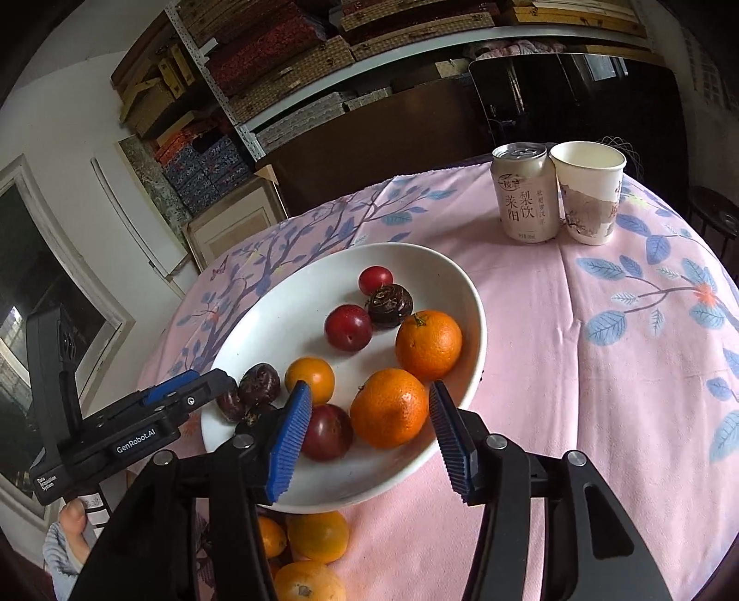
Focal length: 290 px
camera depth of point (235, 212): 1140mm.
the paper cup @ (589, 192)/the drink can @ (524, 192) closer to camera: The paper cup.
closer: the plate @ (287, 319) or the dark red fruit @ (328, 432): The dark red fruit.
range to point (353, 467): 164mm.
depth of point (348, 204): 471mm.
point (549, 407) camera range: 143mm.
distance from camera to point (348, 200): 496mm.
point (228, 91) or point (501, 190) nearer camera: Point (501, 190).
